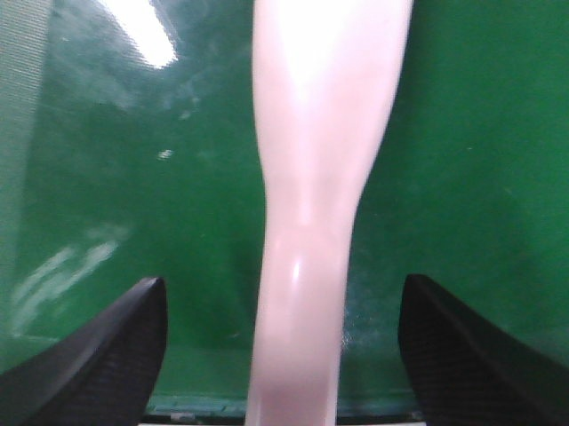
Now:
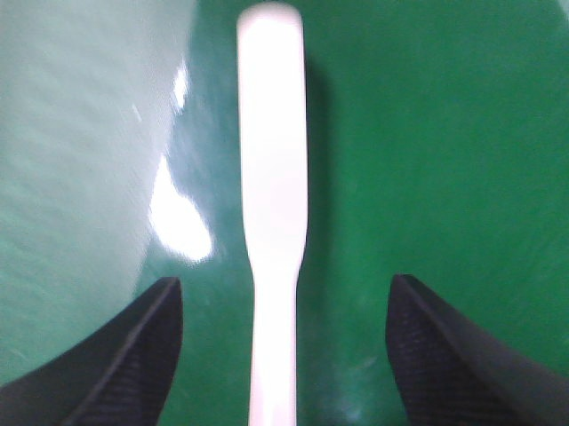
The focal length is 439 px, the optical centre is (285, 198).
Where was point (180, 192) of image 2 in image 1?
out of view
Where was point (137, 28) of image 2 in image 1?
out of view
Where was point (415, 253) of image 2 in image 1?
[529, 128]
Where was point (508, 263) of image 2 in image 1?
out of view
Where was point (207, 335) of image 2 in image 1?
[170, 235]
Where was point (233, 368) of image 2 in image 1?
[211, 282]
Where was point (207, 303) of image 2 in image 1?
[169, 185]
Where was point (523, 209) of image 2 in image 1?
out of view
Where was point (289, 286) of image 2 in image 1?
[336, 198]
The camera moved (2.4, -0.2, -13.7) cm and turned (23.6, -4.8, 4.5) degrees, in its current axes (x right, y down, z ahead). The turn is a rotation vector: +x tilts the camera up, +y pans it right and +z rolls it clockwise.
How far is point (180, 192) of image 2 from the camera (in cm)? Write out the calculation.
In image 1: out of view, so can't triangulate
Estimated depth ≈ 31.8 cm
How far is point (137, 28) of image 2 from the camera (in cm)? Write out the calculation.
In image 1: out of view, so can't triangulate
Estimated depth ≈ 33.2 cm
